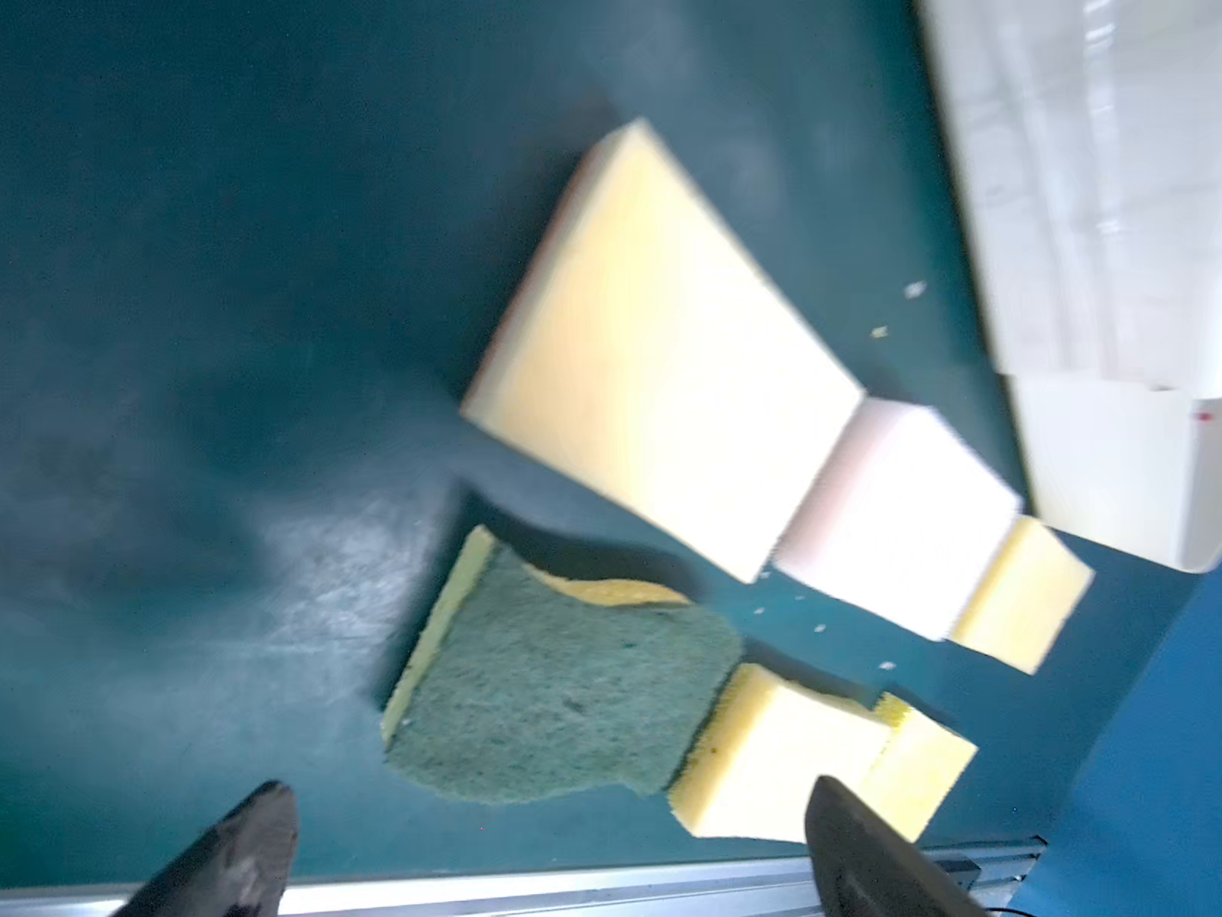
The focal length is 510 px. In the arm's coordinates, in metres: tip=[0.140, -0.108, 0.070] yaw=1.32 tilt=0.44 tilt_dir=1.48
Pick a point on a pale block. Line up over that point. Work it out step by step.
Pale block: at (657, 377)
Going straight down, the gripper lands at: (467, 619)
Error right in the image: about 0.053 m
Error up in the image: about 0.058 m
Image right, in the arm's axes = (cos(yaw), sin(yaw)) = (cos(1.32), sin(1.32)) = (0.248, 0.969)
Image up, in the arm's axes = (-sin(yaw), cos(yaw)) = (-0.969, 0.248)
Move = error right * image right + error up * image up = 0.053 * (0.248, 0.969) + 0.058 * (-0.969, 0.248) = (-0.043, 0.066) m
Goal = tip + move = (0.140, -0.108) + (-0.043, 0.066) = (0.097, -0.042) m
Distance to move = sqrt((-0.043)^2 + 0.066^2) = 0.079 m
Lined up before the move (within 0.02 m)? 0.079 >= 0.02, so no
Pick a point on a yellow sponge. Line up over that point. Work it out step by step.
Yellow sponge: at (1033, 584)
Going straight down, the gripper lands at: (467, 619)
Error right in the image: about 0.310 m
Error up in the image: about -0.068 m (measured parallel to the ground, though from here the point appears above the landing spot)
Image right, in the arm's axes = (cos(yaw), sin(yaw)) = (cos(1.32), sin(1.32)) = (0.248, 0.969)
Image up, in the arm's axes = (-sin(yaw), cos(yaw)) = (-0.969, 0.248)
Move = error right * image right + error up * image up = 0.310 * (0.248, 0.969) + (-0.068) * (-0.969, 0.248) = (0.143, 0.284) m
Goal = tip + move = (0.140, -0.108) + (0.143, 0.284) = (0.283, 0.176) m
Distance to move = sqrt(0.143^2 + 0.284^2) = 0.318 m
Lined up before the move (within 0.02 m)? 0.318 >= 0.02, so no
